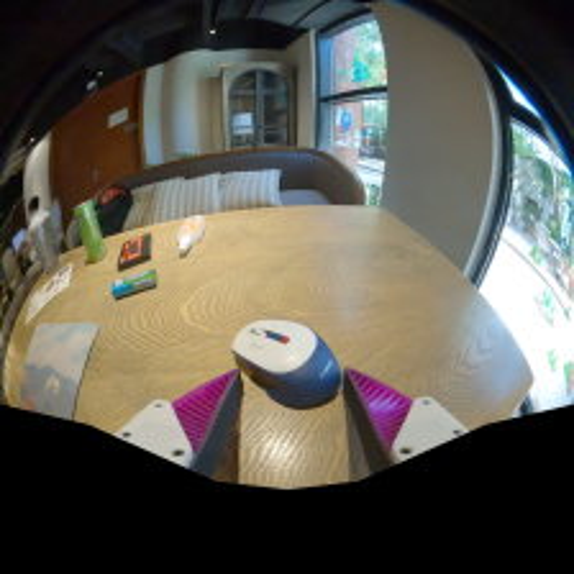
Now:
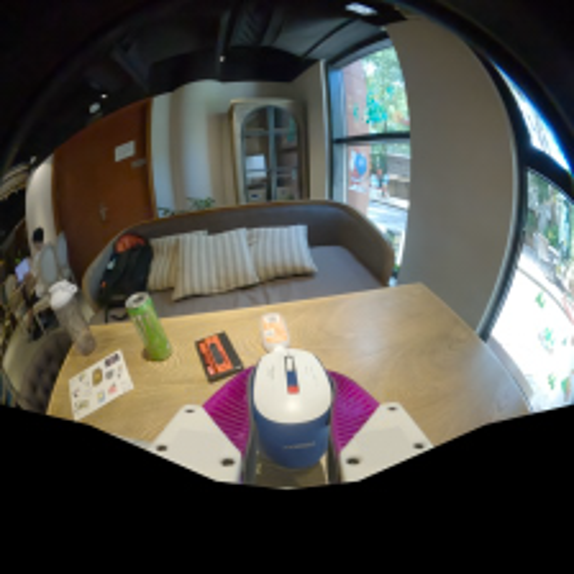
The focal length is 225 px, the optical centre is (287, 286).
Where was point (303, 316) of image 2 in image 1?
[229, 220]
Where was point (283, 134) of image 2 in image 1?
[273, 95]
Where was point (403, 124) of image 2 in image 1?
[384, 79]
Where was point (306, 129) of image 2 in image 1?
[295, 90]
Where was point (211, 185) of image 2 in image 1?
[199, 143]
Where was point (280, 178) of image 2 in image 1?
[267, 134]
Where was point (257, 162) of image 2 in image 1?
[244, 119]
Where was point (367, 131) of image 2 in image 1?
[352, 89]
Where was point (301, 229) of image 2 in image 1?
[273, 172]
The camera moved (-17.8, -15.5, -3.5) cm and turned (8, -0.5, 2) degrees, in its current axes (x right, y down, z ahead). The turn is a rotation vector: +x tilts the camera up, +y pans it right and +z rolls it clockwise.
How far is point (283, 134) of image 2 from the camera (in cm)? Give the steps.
In image 1: (273, 95)
Lens distortion: too large to triangulate
Depth by eye ≈ 211.5 cm
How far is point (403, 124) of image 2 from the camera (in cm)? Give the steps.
In image 1: (384, 79)
Lens distortion: too large to triangulate
Depth by eye ≈ 109.1 cm
